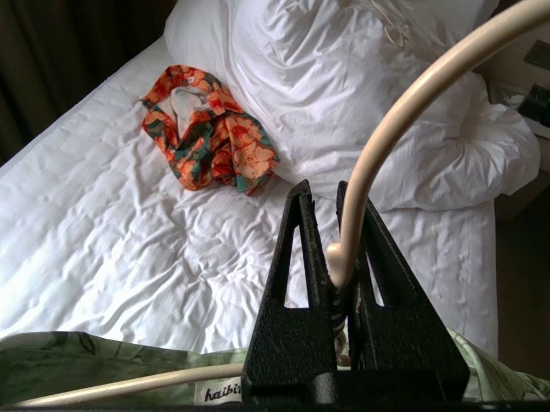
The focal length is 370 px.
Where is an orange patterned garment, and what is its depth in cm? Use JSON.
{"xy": [221, 152], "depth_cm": 85.2}
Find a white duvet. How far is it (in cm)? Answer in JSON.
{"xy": [79, 246], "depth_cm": 73.8}
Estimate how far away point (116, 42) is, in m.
1.73
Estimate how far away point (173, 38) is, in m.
1.10
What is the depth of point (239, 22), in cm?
90.5
